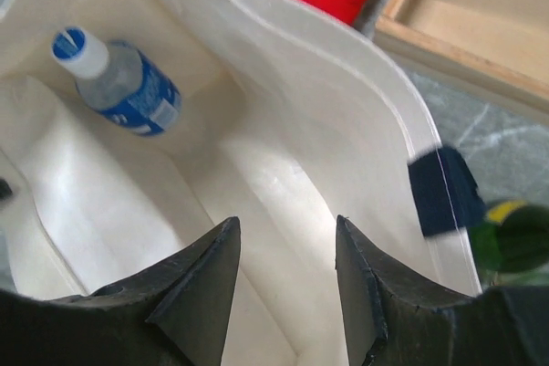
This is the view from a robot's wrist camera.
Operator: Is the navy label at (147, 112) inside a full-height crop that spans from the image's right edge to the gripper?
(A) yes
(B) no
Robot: B
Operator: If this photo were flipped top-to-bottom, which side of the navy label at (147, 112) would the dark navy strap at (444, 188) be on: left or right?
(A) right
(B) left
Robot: A
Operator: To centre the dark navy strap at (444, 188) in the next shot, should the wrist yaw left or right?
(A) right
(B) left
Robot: A
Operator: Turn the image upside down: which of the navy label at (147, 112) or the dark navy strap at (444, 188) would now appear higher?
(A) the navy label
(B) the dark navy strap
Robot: B
